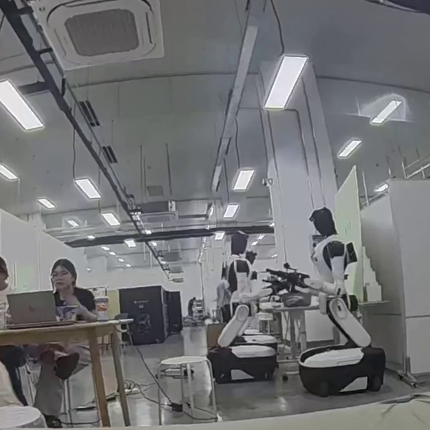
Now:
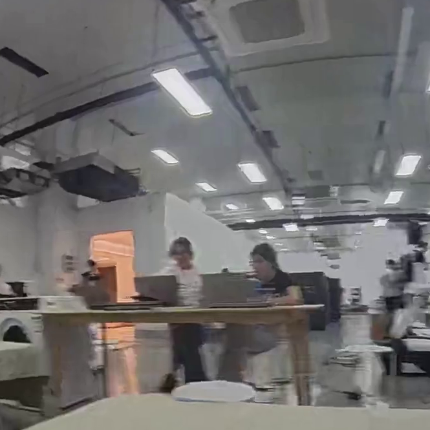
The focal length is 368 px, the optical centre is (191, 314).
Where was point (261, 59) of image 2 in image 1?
[98, 74]
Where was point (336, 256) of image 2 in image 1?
[179, 269]
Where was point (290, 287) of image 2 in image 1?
[96, 303]
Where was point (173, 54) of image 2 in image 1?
[12, 66]
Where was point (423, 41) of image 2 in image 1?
[265, 60]
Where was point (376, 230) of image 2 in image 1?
[216, 243]
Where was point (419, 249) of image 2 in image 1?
[244, 259]
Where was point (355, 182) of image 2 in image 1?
[195, 197]
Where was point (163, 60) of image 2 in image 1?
[2, 72]
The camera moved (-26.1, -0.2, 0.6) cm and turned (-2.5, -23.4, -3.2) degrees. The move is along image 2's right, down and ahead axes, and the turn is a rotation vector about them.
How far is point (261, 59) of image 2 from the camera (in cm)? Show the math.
In image 1: (98, 74)
Lens distortion: too large to triangulate
Depth: about 547.0 cm
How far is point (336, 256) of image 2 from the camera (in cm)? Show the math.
In image 1: (179, 269)
Lens distortion: too large to triangulate
Depth: about 802.8 cm
